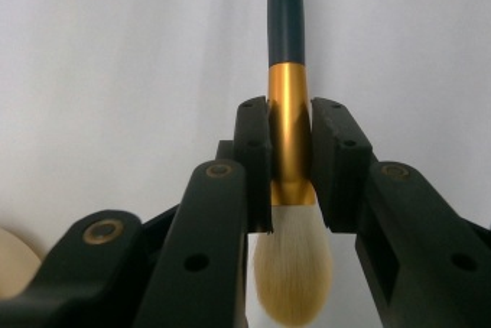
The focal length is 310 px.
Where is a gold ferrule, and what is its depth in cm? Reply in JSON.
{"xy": [289, 117], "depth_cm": 10.1}
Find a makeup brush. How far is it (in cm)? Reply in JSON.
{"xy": [293, 265], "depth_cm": 9.3}
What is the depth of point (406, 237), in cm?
6.1
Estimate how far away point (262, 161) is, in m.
0.084
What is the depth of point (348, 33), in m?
0.162
